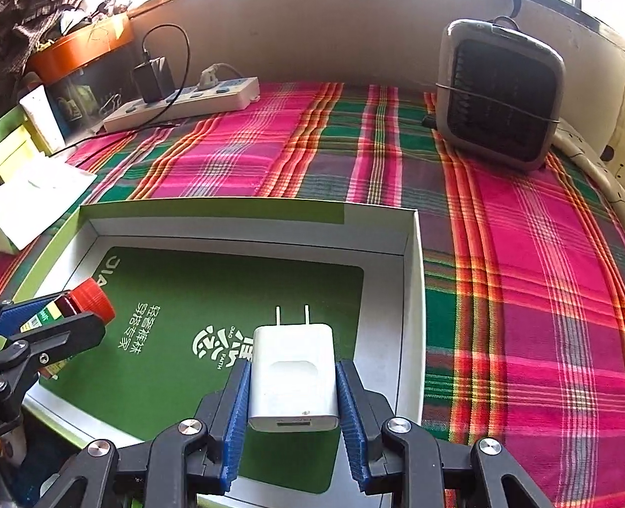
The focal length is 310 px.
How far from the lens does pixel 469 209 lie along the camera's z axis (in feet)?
0.684

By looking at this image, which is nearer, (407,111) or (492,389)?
(492,389)

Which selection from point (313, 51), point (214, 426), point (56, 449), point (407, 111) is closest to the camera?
point (214, 426)

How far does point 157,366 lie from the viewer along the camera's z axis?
0.139m

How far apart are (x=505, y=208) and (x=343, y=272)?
0.495 ft

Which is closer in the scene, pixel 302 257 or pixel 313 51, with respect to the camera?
pixel 302 257

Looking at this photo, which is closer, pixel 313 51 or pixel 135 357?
pixel 135 357

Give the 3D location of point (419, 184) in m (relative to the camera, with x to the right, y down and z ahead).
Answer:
(0.084, -0.056, 0.229)

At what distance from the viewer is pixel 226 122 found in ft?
1.107

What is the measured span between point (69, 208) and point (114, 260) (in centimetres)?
14.5

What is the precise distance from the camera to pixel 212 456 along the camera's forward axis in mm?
66

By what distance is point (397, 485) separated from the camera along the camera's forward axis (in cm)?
6.0

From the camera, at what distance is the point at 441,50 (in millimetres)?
222

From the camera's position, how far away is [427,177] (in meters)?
0.236

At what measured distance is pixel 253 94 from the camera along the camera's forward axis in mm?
387

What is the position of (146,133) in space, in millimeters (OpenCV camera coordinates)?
(-225, -175, 362)

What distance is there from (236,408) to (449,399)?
0.098m

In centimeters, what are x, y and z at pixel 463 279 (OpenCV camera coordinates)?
(9.0, 1.3, 16.7)

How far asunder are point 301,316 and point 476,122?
0.233 m

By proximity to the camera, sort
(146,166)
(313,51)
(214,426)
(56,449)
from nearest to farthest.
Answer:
1. (214,426)
2. (56,449)
3. (146,166)
4. (313,51)

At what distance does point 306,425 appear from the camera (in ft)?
0.328

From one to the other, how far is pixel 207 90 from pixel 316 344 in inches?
15.79

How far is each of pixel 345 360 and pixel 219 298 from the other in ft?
0.280
